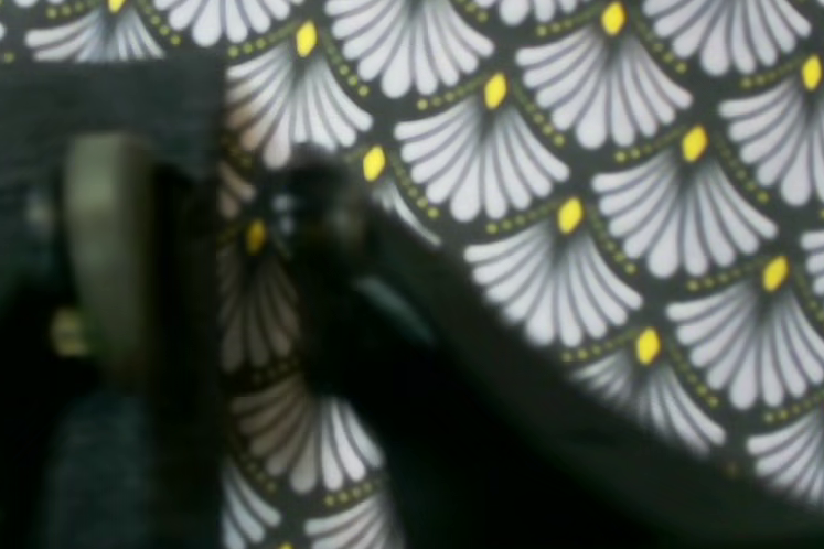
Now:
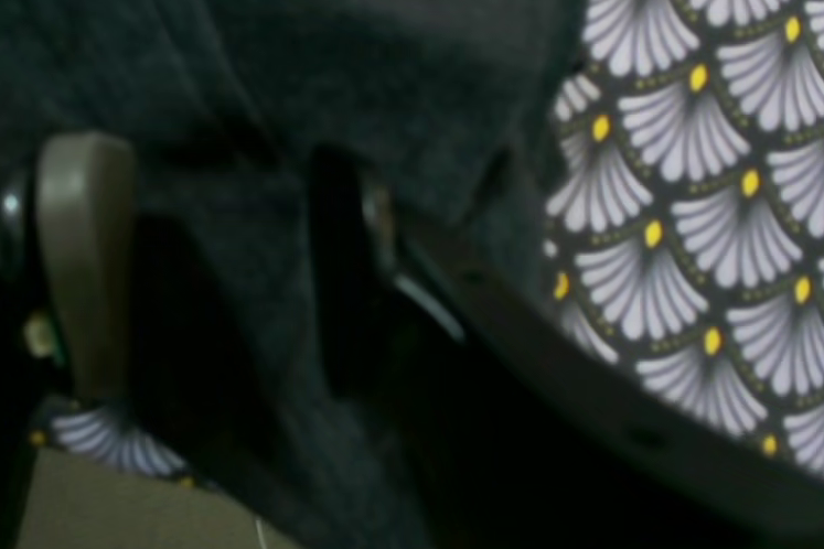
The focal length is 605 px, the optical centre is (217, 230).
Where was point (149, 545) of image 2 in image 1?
out of view
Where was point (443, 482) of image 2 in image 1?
on the gripper
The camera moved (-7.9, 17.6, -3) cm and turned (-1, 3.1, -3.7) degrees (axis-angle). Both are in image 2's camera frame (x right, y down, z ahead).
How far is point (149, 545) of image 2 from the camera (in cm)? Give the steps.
Same point in image 1: out of view, so can't triangulate
Estimated depth ≈ 89.3 cm
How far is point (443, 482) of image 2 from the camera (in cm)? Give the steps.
Same point in image 1: it moves with the camera, so can't triangulate
Estimated depth ≈ 7.9 cm
